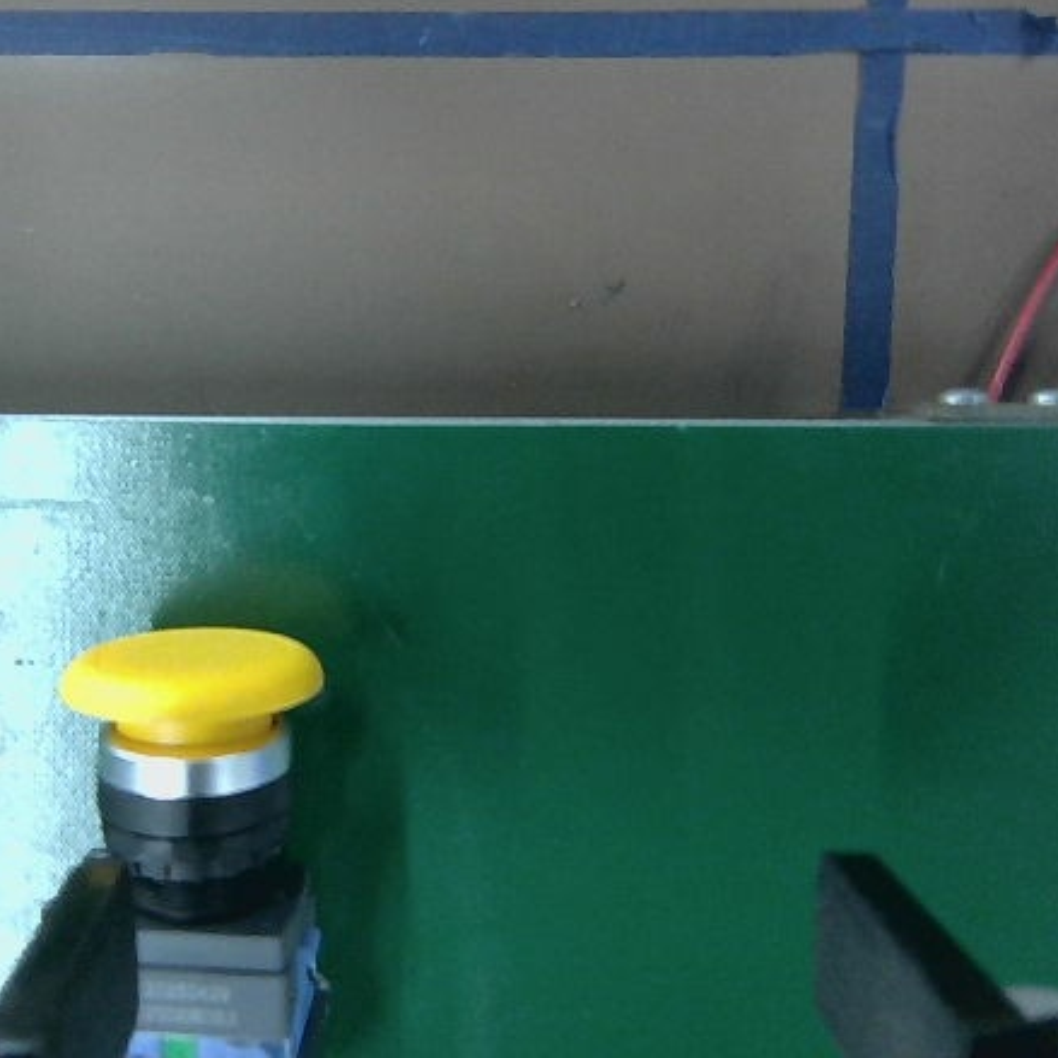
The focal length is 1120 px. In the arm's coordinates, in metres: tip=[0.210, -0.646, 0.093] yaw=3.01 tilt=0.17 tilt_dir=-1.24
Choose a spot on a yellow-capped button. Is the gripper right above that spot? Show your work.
Yellow-capped button: at (179, 690)
Spot straight below the gripper: (470, 829)
Offset right in the picture: about -0.043 m
Offset up in the picture: about 0.027 m
Picture right, in the arm's axes = (cos(yaw), sin(yaw)) = (cos(3.01), sin(3.01)) = (-0.991, 0.131)
Picture up, in the arm's axes = (-sin(yaw), cos(yaw)) = (-0.131, -0.991)
Move = offset right * picture right + offset up * picture up = -0.043 * (-0.991, 0.131) + 0.027 * (-0.131, -0.991) = (0.039, -0.032) m
New position = tip + move = (0.210, -0.646) + (0.039, -0.032) = (0.249, -0.678) m
Length of the move = sqrt(0.039^2 + (-0.032)^2) = 0.050 m
Lined up (within 0.02 m)? 0.050 >= 0.02, so no
